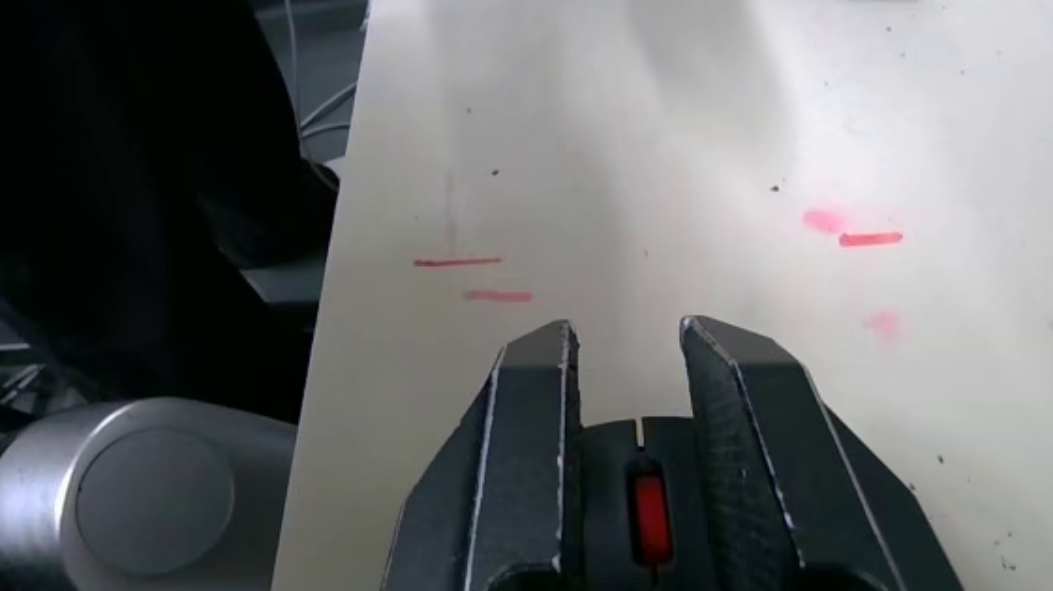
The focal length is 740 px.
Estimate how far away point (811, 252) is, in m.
0.163
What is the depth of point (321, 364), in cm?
16.2
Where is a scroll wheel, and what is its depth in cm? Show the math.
Location: (650, 516)
Edges: (643, 469), (655, 567)
Size in pixels = sqrt((655 - 643)**2 + (567 - 469)**2) = 99 px
Real size ~ 1.2 cm
Depth = focal length * real size / size in pixels = 740 * 1.2 / 99 = 9.0 cm
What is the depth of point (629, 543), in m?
0.091
